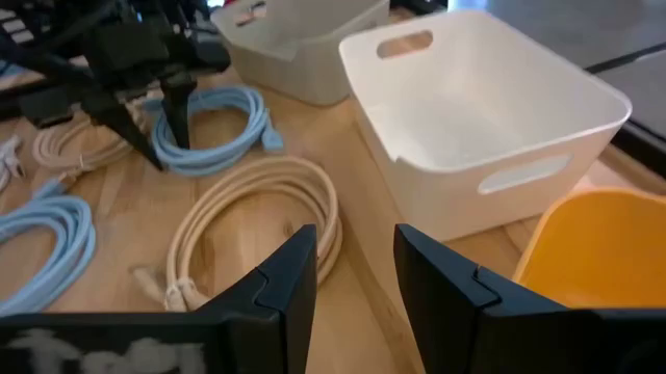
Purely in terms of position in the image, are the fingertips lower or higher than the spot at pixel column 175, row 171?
lower

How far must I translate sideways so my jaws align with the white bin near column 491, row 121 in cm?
right by 13.9 centimeters

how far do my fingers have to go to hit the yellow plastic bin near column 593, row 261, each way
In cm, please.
right by 13.6 centimeters, then down by 5.0 centimeters, then forward by 6.5 centimeters

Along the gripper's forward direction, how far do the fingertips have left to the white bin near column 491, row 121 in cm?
22.1 centimeters

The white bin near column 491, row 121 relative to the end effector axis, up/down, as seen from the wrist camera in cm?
up by 0.2 centimeters

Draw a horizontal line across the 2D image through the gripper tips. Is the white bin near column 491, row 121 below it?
no

